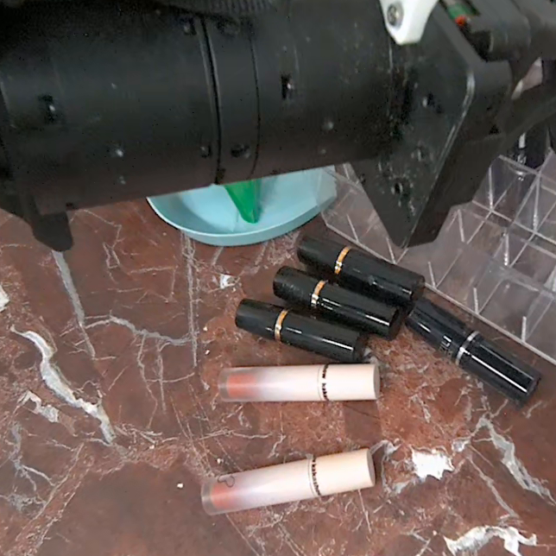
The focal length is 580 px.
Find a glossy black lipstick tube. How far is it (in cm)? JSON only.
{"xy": [451, 335], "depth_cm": 30.9}
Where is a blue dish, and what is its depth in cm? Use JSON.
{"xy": [295, 199], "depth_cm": 39.0}
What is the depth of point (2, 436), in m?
0.378
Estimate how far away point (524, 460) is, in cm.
29.3
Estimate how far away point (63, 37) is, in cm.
13.3
